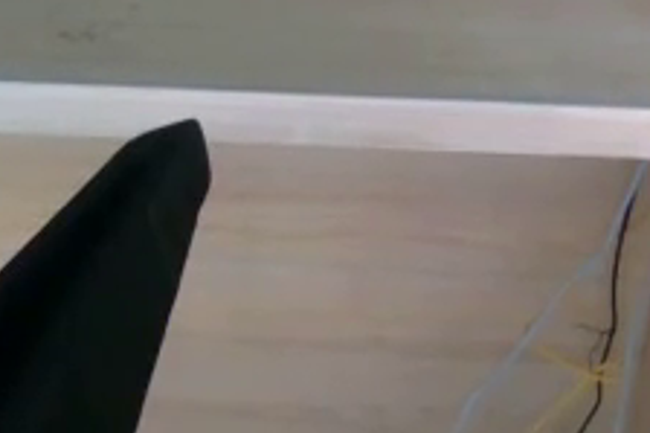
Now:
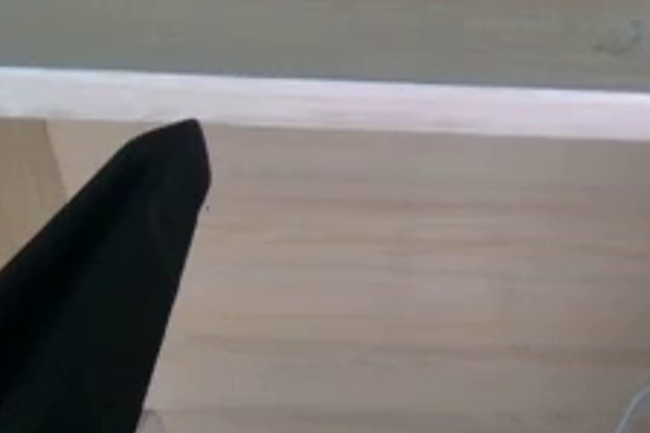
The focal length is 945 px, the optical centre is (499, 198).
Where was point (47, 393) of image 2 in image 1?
on the gripper
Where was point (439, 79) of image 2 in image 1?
out of view
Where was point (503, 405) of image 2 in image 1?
[364, 398]
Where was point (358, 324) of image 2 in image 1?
[204, 313]
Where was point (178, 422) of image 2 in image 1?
hidden
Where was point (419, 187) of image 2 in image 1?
[245, 175]
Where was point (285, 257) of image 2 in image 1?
hidden
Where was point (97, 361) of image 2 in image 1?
on the gripper
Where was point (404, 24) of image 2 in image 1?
out of view
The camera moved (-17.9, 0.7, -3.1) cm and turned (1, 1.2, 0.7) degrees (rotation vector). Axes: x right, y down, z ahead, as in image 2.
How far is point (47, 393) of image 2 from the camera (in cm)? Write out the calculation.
In image 1: it moves with the camera, so can't triangulate
Depth ≈ 8.5 cm
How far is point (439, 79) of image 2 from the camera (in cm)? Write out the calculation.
In image 1: out of view, so can't triangulate
Depth ≈ 29.5 cm
